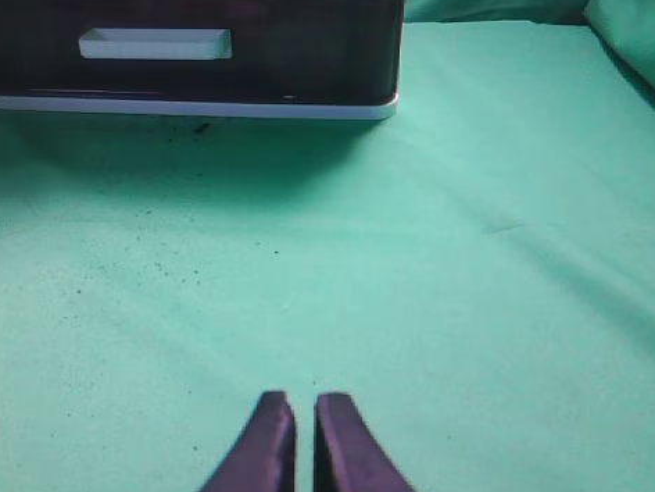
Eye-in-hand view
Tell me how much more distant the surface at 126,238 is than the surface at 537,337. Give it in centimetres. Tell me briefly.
Around 6.4cm, I think.
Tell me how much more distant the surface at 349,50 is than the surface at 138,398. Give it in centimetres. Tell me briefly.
Around 18.0cm, I think.
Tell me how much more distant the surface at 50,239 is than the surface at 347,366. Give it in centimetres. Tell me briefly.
Around 7.7cm, I think.
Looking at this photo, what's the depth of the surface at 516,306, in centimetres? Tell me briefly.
Roughly 31.7cm from the viewpoint.
